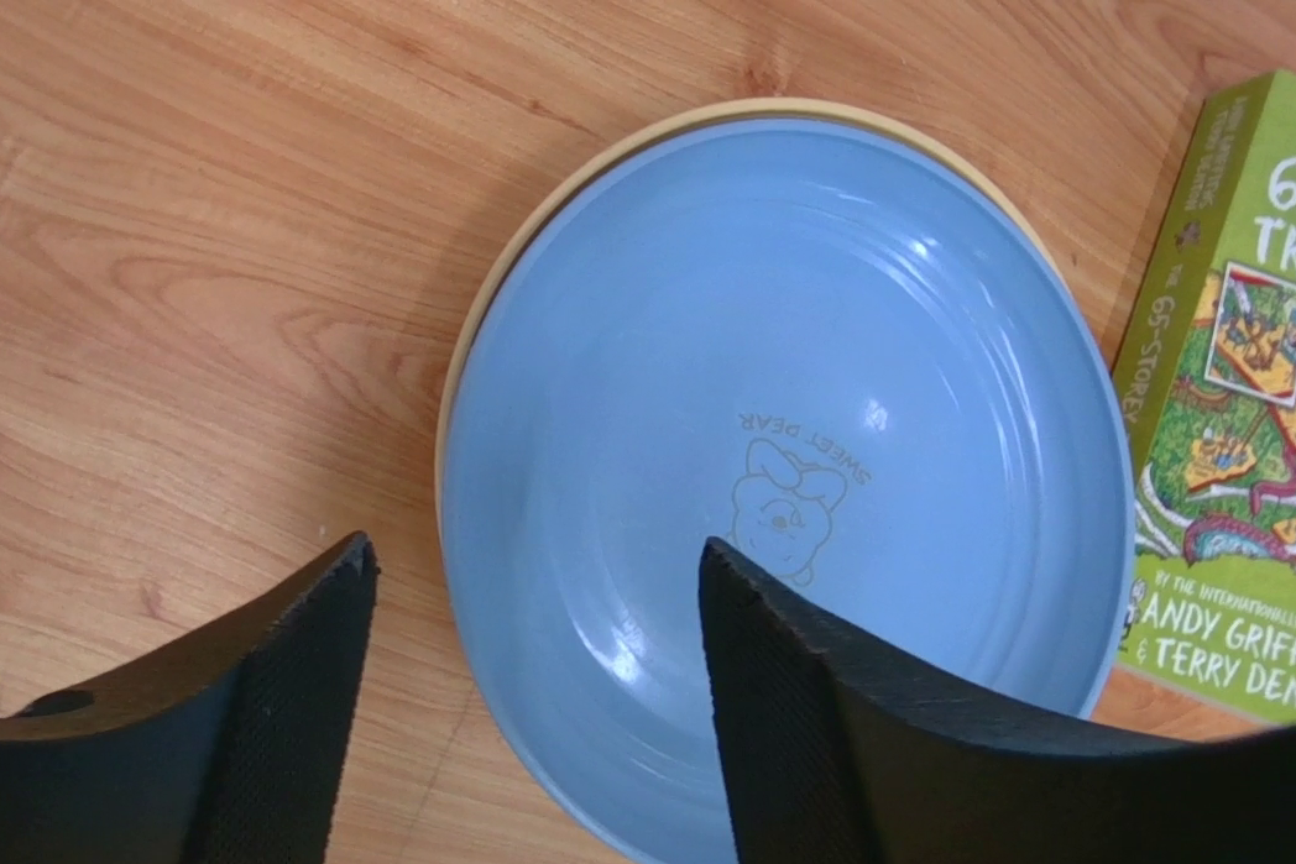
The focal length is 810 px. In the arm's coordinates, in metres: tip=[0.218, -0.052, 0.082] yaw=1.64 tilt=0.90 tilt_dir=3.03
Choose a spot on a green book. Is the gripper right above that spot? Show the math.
Green book: at (1217, 362)
Where the gripper would land: (492, 530)
Gap right in the image ≈ 0.231 m
Gap up in the image ≈ 0.051 m
Image right, in the arm's axes = (cos(yaw), sin(yaw)) = (cos(1.64), sin(1.64)) = (-0.069, 0.998)
Image up, in the arm's axes = (-sin(yaw), cos(yaw)) = (-0.998, -0.069)
Move = gap right · image right + gap up · image up = 0.231 · (-0.069, 0.998) + 0.051 · (-0.998, -0.069) = (-0.067, 0.227) m
Goal = tip + move = (0.218, -0.052) + (-0.067, 0.227) = (0.151, 0.175) m
Length of the move = √((-0.067)² + 0.227²) = 0.237 m
Lined up (within 0.02 m)? 0.237 ≥ 0.02, so no
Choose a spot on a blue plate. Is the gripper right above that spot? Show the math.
Blue plate: at (783, 368)
Where the gripper would land: (492, 530)
Gap right in the image ≈ 0.085 m
Gap up in the image ≈ 0.044 m
Image right, in the arm's axes = (cos(yaw), sin(yaw)) = (cos(1.64), sin(1.64)) = (-0.069, 0.998)
Image up, in the arm's axes = (-sin(yaw), cos(yaw)) = (-0.998, -0.069)
Move = gap right · image right + gap up · image up = 0.085 · (-0.069, 0.998) + 0.044 · (-0.998, -0.069) = (-0.050, 0.082) m
Goal = tip + move = (0.218, -0.052) + (-0.050, 0.082) = (0.168, 0.030) m
Length of the move = √((-0.050)² + 0.082²) = 0.096 m
Lined up (within 0.02 m)? 0.096 ≥ 0.02, so no
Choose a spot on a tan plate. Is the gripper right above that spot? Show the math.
Tan plate: at (733, 109)
Where the gripper would land: (492, 530)
Gap right in the image ≈ 0.064 m
Gap up in the image ≈ 0.111 m
Image right, in the arm's axes = (cos(yaw), sin(yaw)) = (cos(1.64), sin(1.64)) = (-0.069, 0.998)
Image up, in the arm's axes = (-sin(yaw), cos(yaw)) = (-0.998, -0.069)
Move = gap right · image right + gap up · image up = 0.064 · (-0.069, 0.998) + 0.111 · (-0.998, -0.069) = (-0.115, 0.056) m
Goal = tip + move = (0.218, -0.052) + (-0.115, 0.056) = (0.103, 0.004) m
Length of the move = √((-0.115)² + 0.056²) = 0.128 m
Lined up (within 0.02 m)? 0.128 ≥ 0.02, so no
